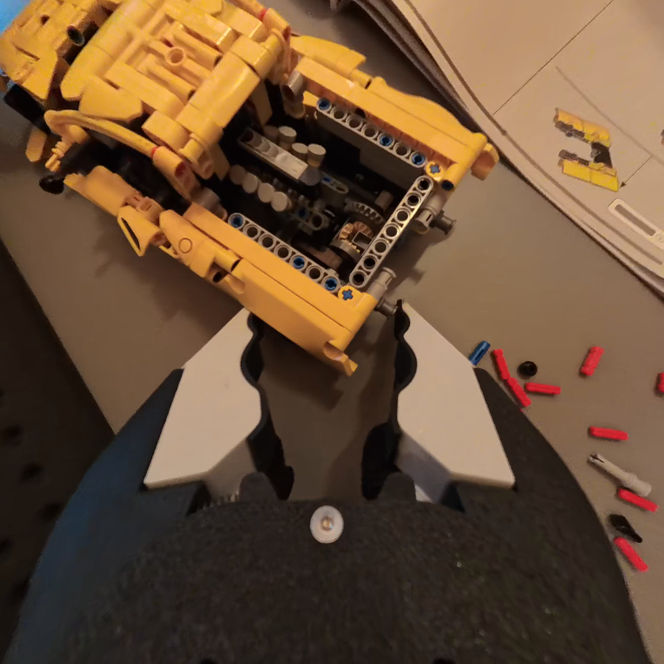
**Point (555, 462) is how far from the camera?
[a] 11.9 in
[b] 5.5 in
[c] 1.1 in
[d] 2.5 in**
d

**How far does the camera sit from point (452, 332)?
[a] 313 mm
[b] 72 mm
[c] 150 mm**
c

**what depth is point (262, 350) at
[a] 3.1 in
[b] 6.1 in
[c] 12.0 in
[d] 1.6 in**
b

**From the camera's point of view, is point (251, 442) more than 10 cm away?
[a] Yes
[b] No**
b

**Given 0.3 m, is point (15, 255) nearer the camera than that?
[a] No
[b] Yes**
b

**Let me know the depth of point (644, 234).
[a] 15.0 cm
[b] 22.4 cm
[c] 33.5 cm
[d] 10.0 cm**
a

